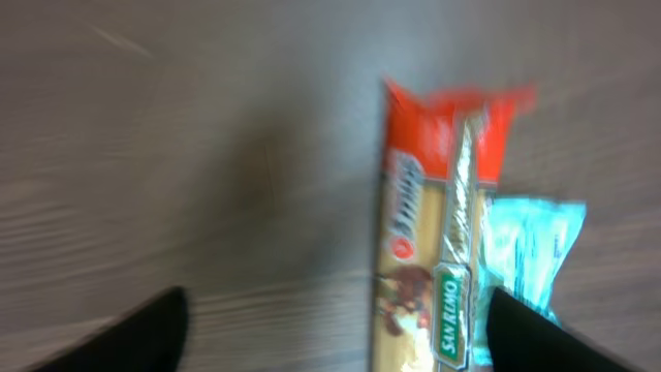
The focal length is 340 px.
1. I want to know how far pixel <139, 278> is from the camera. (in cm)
25.6 centimeters
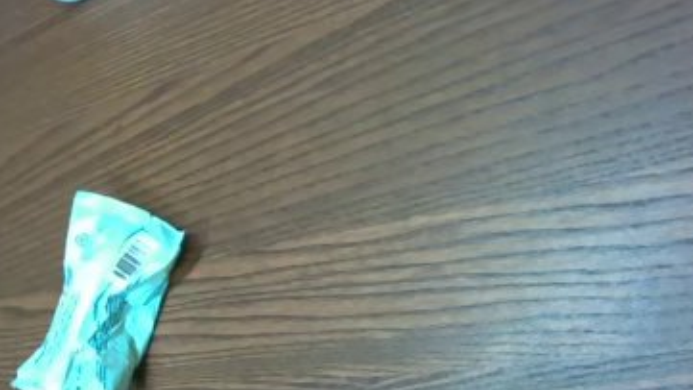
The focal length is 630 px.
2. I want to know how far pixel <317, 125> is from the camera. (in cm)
33.8 centimeters
